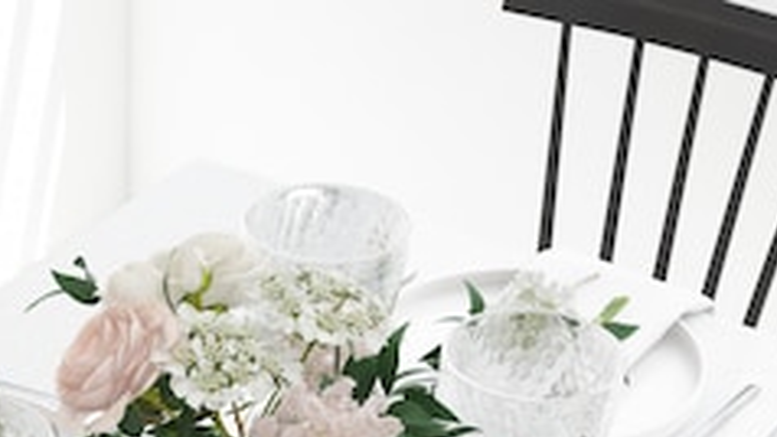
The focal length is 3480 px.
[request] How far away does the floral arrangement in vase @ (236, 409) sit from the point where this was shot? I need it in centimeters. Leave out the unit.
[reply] 205.7
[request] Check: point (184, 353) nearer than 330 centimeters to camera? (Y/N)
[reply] Y
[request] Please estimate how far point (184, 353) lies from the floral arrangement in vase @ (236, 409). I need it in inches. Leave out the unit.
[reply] 1.8
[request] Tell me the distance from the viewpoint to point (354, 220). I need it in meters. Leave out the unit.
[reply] 2.424
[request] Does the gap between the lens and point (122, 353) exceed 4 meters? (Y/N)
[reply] N
